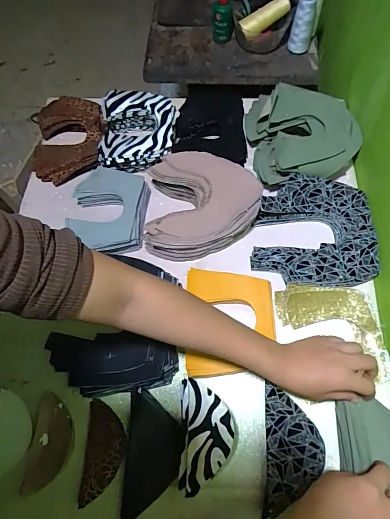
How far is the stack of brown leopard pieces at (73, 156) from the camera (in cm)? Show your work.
Edges: (61, 96), (61, 184)
Real span: about 17.4 cm
Apparent span = 184 - 96 = 88 px
Focal length: about 350 px
Distance = focal length * real span / apparent span = 350 * 17.4 / 88 = 69.2 cm
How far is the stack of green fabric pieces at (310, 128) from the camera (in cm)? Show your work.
Edges: (245, 134), (362, 134)
Real span: about 20.6 cm
Apparent span = 362 - 245 = 117 px
Distance = focal length * real span / apparent span = 350 * 20.6 / 117 = 61.6 cm
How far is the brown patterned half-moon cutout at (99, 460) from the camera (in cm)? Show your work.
Edges: (98, 399), (84, 507)
Real span: about 14.5 cm
Apparent span = sqrt((98 - 84)^2 + (507 - 399)^2) = 109 px
Distance = focal length * real span / apparent span = 350 * 14.5 / 109 = 46.6 cm
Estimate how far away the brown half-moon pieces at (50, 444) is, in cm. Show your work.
Edges: (52, 392), (26, 496)
Real span: about 14.6 cm
Apparent span = sqrt((52 - 26)^2 + (496 - 392)^2) = 107 px
Distance = focal length * real span / apparent span = 350 * 14.6 / 107 = 47.8 cm
